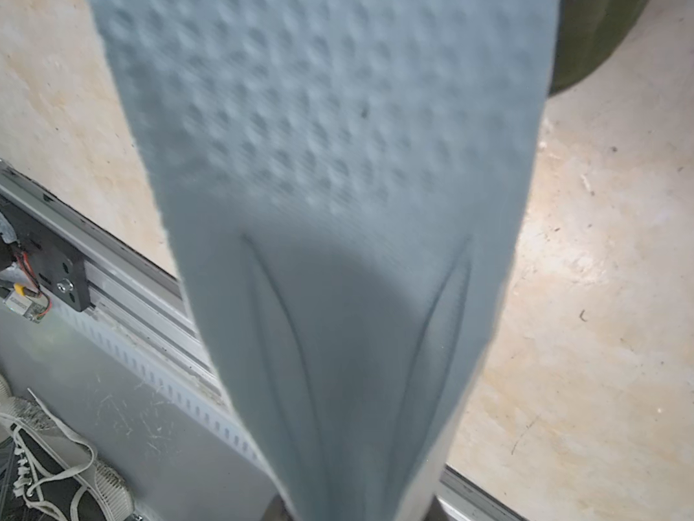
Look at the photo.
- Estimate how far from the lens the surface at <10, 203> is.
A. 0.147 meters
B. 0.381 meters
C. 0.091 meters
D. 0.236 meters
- B. 0.381 meters
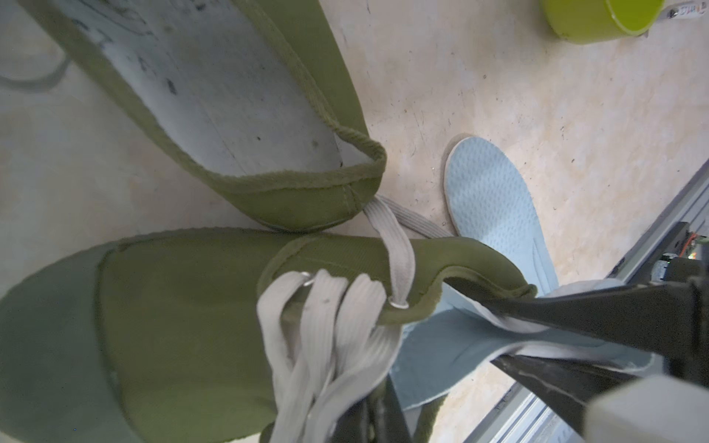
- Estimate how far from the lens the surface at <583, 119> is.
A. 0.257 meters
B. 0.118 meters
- A. 0.257 meters
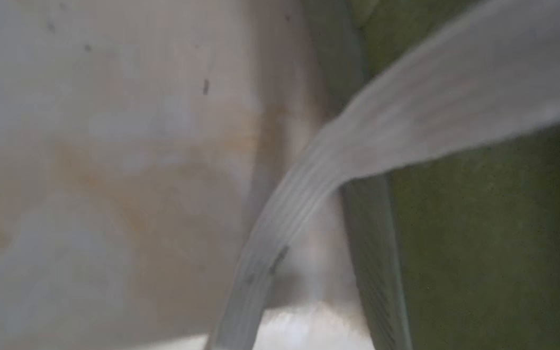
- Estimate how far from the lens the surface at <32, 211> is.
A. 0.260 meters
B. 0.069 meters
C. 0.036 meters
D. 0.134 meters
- B. 0.069 meters
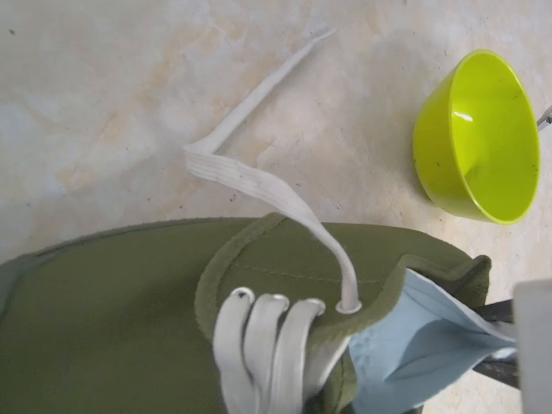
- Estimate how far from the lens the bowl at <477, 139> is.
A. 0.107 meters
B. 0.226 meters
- B. 0.226 meters
